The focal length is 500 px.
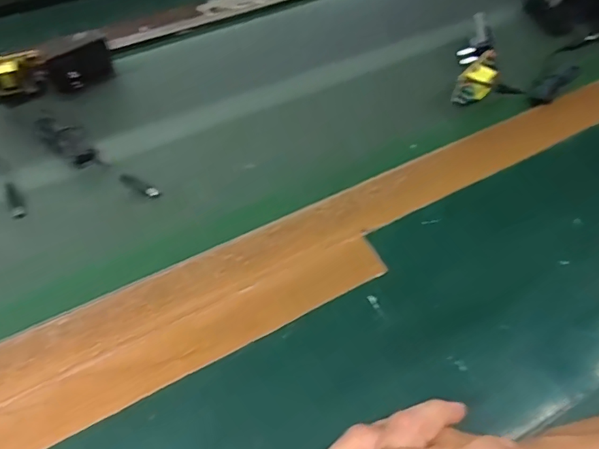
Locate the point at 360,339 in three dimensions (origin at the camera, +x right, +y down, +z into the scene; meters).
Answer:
(0.047, 0.088, 0.385)

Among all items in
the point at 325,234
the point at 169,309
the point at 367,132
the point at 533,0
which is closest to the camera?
the point at 169,309

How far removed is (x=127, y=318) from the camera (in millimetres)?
381

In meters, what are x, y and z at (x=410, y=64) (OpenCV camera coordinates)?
(0.122, -0.175, 0.550)

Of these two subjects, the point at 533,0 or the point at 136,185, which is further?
the point at 533,0

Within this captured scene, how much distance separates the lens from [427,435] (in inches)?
10.82

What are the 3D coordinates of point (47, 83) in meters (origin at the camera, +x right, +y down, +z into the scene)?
(-0.266, -0.150, 0.530)

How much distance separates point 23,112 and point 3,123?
22 mm

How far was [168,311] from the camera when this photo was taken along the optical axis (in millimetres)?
386

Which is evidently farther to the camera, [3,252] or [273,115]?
[273,115]

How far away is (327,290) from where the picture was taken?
41.7cm

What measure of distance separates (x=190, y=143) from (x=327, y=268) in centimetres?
24.1

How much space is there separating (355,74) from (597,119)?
0.309 meters

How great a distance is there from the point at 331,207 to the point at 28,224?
26.6 cm

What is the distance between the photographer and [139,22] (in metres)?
0.596

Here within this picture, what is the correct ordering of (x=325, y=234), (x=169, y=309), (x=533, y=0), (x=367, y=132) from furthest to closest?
(x=533, y=0), (x=367, y=132), (x=325, y=234), (x=169, y=309)

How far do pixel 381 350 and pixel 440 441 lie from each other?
0.353ft

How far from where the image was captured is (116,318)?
0.382 metres

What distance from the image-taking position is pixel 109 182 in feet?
1.509

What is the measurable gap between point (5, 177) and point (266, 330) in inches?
11.11

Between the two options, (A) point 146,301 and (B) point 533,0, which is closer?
(A) point 146,301

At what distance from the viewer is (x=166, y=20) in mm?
602

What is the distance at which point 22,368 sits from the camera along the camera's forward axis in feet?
1.180
